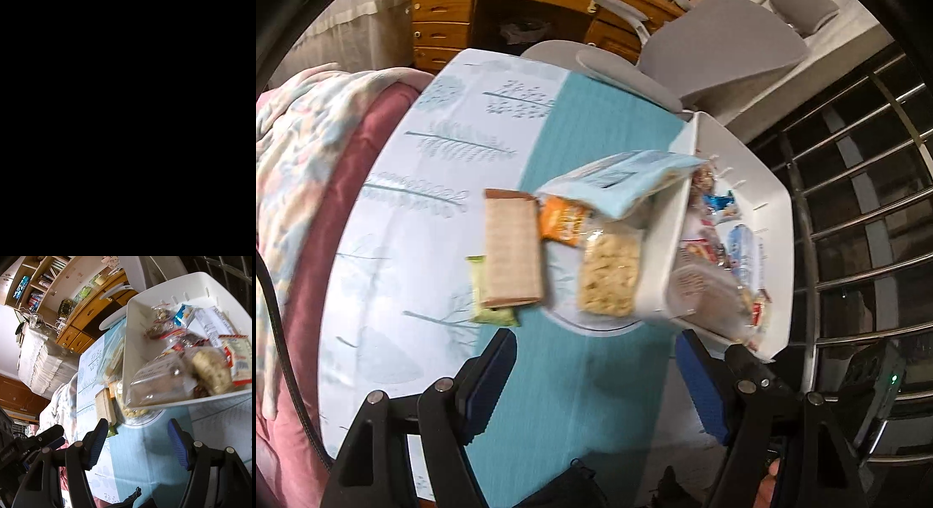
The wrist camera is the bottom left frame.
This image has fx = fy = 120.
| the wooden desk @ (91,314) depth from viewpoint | 97.7 cm |
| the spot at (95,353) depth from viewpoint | 49.8 cm |
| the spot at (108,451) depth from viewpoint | 29.7 cm |
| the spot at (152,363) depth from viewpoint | 18.1 cm |
